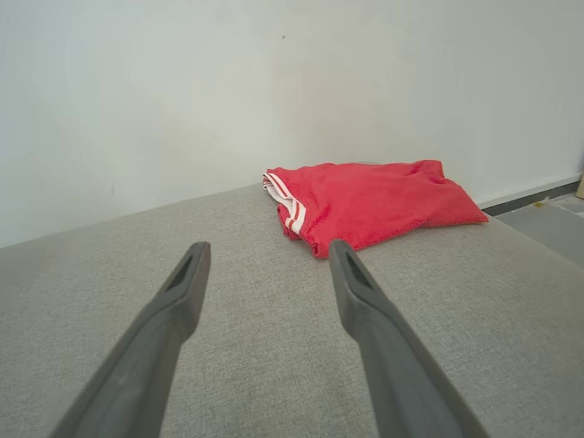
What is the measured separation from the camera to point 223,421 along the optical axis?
16.2 cm

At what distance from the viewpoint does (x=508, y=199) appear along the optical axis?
81.8 cm

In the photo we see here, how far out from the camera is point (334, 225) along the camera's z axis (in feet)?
0.93

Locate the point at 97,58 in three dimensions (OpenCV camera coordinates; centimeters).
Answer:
(-30.9, -25.7, 47.6)

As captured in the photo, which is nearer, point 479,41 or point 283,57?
point 283,57

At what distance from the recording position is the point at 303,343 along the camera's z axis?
20.1 centimetres

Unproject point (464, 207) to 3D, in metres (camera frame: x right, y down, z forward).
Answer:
(0.177, -0.012, 0.314)

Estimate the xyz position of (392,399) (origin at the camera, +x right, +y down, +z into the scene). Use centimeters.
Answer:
(2.1, 3.9, 6.2)

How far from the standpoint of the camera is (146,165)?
558 millimetres

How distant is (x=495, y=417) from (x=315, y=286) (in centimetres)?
13.9

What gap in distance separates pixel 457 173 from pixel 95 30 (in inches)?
31.14

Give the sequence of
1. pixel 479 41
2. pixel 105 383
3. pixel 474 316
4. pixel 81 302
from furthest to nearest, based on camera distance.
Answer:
pixel 479 41, pixel 81 302, pixel 474 316, pixel 105 383

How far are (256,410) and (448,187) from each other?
0.30m

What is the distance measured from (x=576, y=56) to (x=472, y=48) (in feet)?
1.04

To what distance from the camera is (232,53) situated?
1.731 feet

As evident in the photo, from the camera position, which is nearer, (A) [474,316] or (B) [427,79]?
(A) [474,316]

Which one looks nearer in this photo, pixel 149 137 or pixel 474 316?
pixel 474 316

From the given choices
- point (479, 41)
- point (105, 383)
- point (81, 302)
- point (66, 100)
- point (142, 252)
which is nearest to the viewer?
point (105, 383)

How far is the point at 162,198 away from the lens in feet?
1.93

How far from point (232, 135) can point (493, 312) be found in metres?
0.50

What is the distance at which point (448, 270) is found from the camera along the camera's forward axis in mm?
253

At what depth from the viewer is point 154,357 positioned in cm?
6.5

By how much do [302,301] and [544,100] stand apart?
870mm
